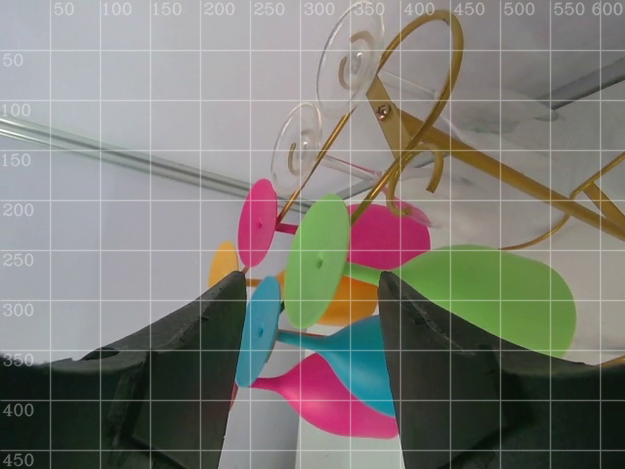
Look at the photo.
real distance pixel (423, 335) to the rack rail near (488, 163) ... 0.184 m
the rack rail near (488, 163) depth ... 0.239 m
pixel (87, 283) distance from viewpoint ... 0.710 m
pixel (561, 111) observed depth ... 0.467 m
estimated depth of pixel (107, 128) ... 0.681 m
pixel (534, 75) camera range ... 0.469 m
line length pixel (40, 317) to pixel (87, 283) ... 0.089 m
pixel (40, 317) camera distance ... 0.664 m
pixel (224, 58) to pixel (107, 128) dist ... 0.328 m
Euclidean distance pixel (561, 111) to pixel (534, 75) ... 0.055 m
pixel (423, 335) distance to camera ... 0.089 m
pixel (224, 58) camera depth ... 0.482 m
